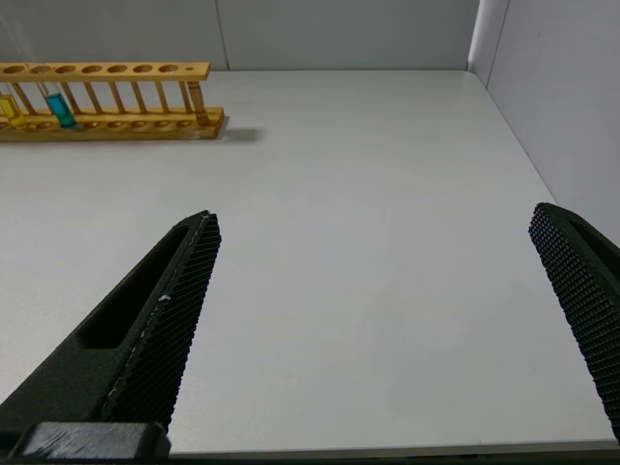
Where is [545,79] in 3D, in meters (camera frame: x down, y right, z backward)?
(-0.195, 0.299, -0.512)

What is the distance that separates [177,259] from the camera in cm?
10.0

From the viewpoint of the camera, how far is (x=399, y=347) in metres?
0.315

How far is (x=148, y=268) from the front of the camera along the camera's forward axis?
96mm

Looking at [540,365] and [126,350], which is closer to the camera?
[126,350]

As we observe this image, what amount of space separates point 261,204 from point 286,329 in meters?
0.178

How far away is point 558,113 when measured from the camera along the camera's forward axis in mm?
480

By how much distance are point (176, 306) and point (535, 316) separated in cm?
34.3

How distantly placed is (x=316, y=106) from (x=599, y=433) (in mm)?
558

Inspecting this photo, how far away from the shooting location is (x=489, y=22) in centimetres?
68.6

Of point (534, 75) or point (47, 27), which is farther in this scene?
point (47, 27)

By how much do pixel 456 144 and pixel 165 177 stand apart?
0.385 meters

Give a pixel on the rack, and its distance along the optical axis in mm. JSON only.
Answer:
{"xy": [119, 68], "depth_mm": 548}

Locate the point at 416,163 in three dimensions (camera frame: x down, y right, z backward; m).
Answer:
(-0.090, 0.139, -0.540)

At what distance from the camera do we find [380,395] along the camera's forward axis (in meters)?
0.279

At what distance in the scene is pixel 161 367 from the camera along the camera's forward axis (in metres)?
0.081

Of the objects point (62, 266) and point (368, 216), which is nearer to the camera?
point (62, 266)

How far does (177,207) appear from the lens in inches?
17.86
